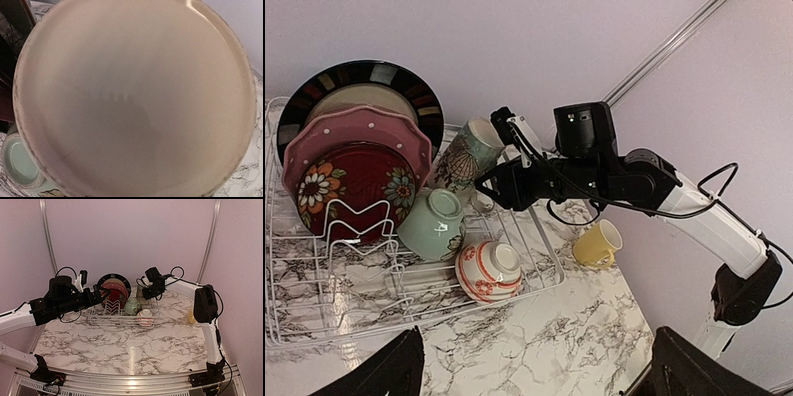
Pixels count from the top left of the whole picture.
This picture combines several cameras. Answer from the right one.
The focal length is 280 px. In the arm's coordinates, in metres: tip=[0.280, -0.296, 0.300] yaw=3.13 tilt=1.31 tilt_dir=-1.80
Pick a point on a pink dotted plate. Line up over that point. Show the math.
Pink dotted plate: pixel (343, 132)
Spot straight below the gripper: (381, 385)
Offset right in the image ~ -0.151 m
Offset up in the image ~ 0.197 m
Image right, in the arm's axes = (cos(yaw), sin(yaw)) = (cos(3.13), sin(3.13)) = (-1.000, 0.012)
Image up, in the arm's axes = (-sin(yaw), cos(yaw)) = (-0.012, -1.000)
Move = offset right * image right + offset up * image up = -0.151 * (-1.000, 0.012) + 0.197 * (-0.012, -1.000) = (0.149, -0.199) m
Goal = tip + move = (0.280, -0.296) + (0.149, -0.199) = (0.429, -0.495) m
Distance to move = sqrt(0.149**2 + (-0.199)**2) = 0.249 m
Lined up to begin with (within 0.02 m)? 0.249 >= 0.02, so no
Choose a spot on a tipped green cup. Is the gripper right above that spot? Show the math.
Tipped green cup: pixel (434, 227)
Spot straight below the gripper: (381, 385)
Offset right in the image ~ 0.003 m
Offset up in the image ~ 0.216 m
Image right, in the arm's axes = (cos(yaw), sin(yaw)) = (cos(3.13), sin(3.13)) = (-1.000, 0.012)
Image up, in the arm's axes = (-sin(yaw), cos(yaw)) = (-0.012, -1.000)
Move = offset right * image right + offset up * image up = 0.003 * (-1.000, 0.012) + 0.216 * (-0.012, -1.000) = (-0.006, -0.216) m
Goal = tip + move = (0.280, -0.296) + (-0.006, -0.216) = (0.274, -0.512) m
Distance to move = sqrt((-0.006)**2 + (-0.216)**2) = 0.216 m
Lined up (within 0.02 m)? 0.216 >= 0.02, so no
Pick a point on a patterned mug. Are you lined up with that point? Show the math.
Patterned mug: pixel (461, 157)
Spot straight below the gripper: (381, 385)
Offset right in the image ~ -0.001 m
Offset up in the image ~ 0.331 m
Image right, in the arm's axes = (cos(yaw), sin(yaw)) = (cos(3.13), sin(3.13)) = (-1.000, 0.012)
Image up, in the arm's axes = (-sin(yaw), cos(yaw)) = (-0.012, -1.000)
Move = offset right * image right + offset up * image up = -0.001 * (-1.000, 0.012) + 0.331 * (-0.012, -1.000) = (-0.003, -0.331) m
Goal = tip + move = (0.280, -0.296) + (-0.003, -0.331) = (0.277, -0.627) m
Distance to move = sqrt((-0.003)**2 + (-0.331)**2) = 0.331 m
Lined up (within 0.02 m)? 0.331 >= 0.02, so no
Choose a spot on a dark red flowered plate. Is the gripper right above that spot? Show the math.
Dark red flowered plate: pixel (356, 185)
Spot straight below the gripper: (381, 385)
Offset right in the image ~ -0.116 m
Offset up in the image ~ 0.197 m
Image right, in the arm's axes = (cos(yaw), sin(yaw)) = (cos(3.13), sin(3.13)) = (-1.000, 0.012)
Image up, in the arm's axes = (-sin(yaw), cos(yaw)) = (-0.012, -1.000)
Move = offset right * image right + offset up * image up = -0.116 * (-1.000, 0.012) + 0.197 * (-0.012, -1.000) = (0.114, -0.198) m
Goal = tip + move = (0.280, -0.296) + (0.114, -0.198) = (0.394, -0.494) m
Distance to move = sqrt(0.114**2 + (-0.198)**2) = 0.228 m
Lined up (within 0.02 m)? 0.228 >= 0.02, so no
